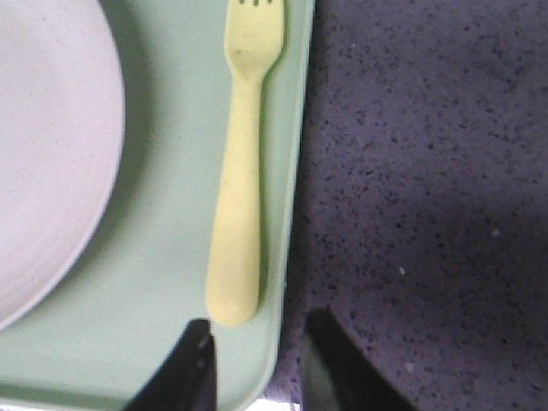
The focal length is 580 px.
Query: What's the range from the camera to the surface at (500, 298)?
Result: 9.2 inches
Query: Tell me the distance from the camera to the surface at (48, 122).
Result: 9.8 inches
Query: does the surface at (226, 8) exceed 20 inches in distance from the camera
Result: no
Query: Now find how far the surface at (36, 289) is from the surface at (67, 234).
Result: 1.1 inches
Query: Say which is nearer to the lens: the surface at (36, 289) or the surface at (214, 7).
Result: the surface at (36, 289)
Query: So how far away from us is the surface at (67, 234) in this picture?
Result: 9.3 inches
